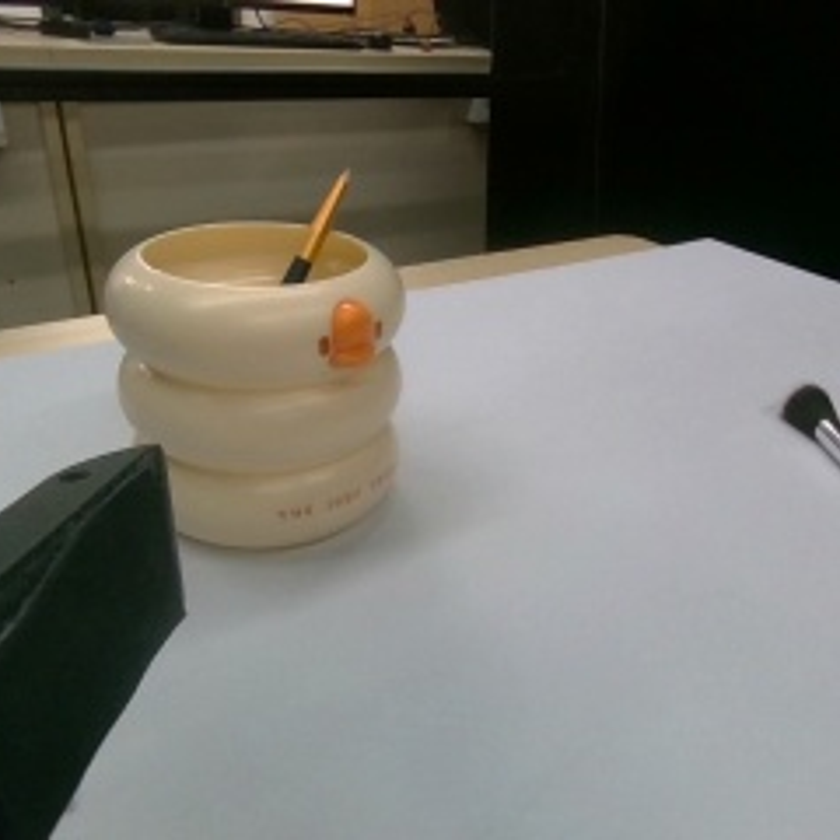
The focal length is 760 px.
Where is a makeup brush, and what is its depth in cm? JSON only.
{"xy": [806, 411], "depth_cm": 38.6}
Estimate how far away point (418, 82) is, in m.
1.26
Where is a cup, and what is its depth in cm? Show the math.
Pixel: (257, 379)
Opposite edges: (120, 385), (400, 385)
Size in the image = 400 - 120 = 280 px
Real size ≈ 9.6 cm
Depth = focal length · real size / size in the image = 760 · 9.6 / 280 = 26.1 cm
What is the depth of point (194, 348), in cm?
23.4
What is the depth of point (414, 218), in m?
1.84
